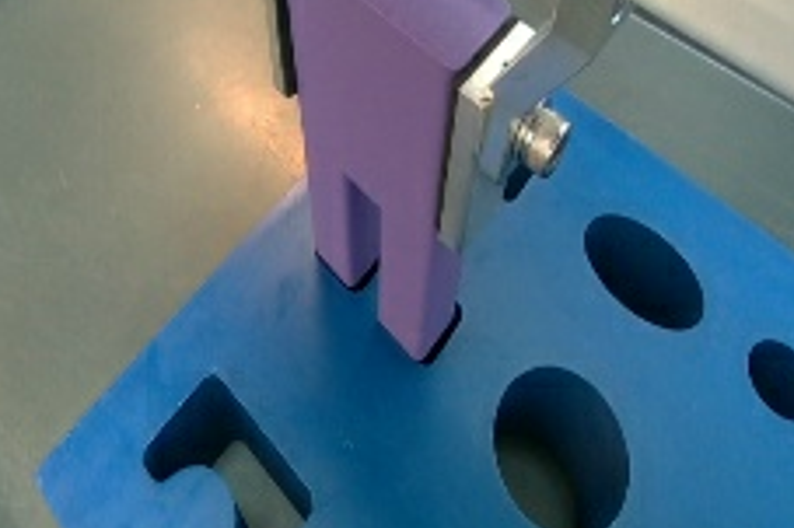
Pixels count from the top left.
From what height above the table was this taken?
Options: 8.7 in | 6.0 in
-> 8.7 in
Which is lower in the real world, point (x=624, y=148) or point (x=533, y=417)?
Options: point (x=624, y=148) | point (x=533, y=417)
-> point (x=533, y=417)
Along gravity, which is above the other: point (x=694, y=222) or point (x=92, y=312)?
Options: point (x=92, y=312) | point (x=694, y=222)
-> point (x=694, y=222)
